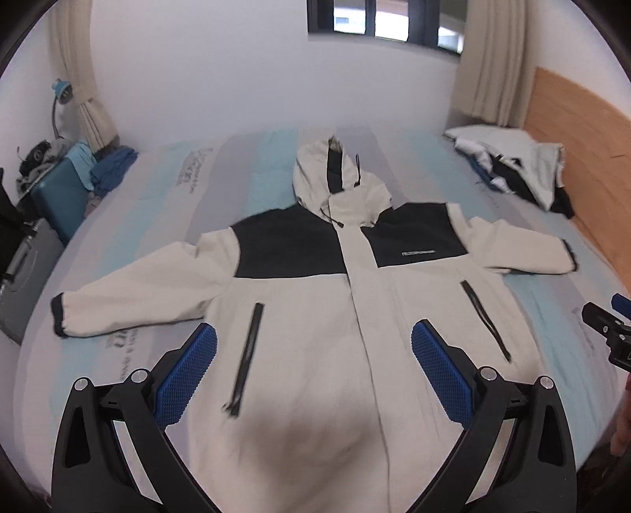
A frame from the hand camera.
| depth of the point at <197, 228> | 549 millimetres. |
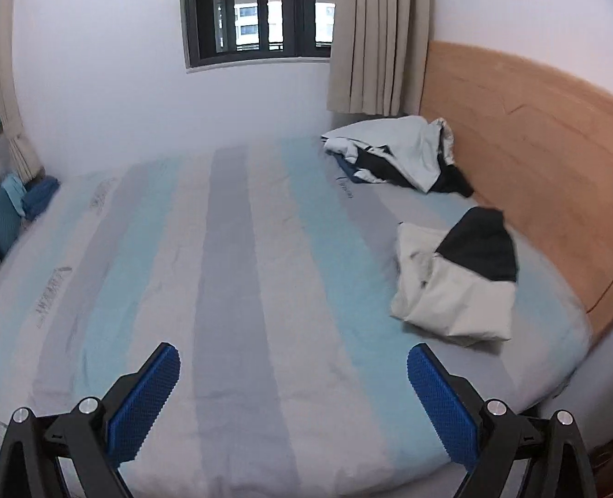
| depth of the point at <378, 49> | 968 millimetres. |
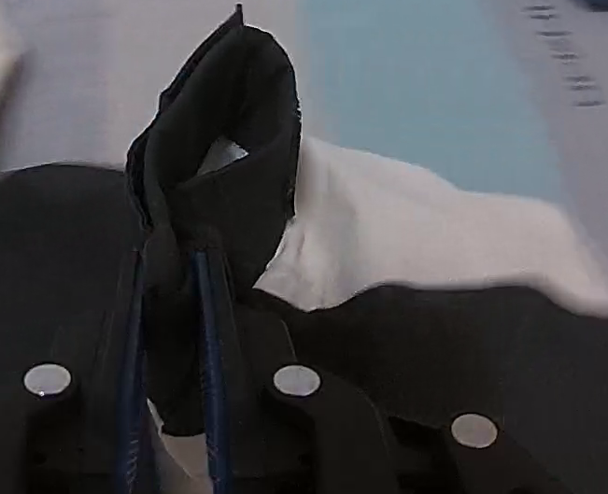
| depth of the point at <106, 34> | 354 millimetres. |
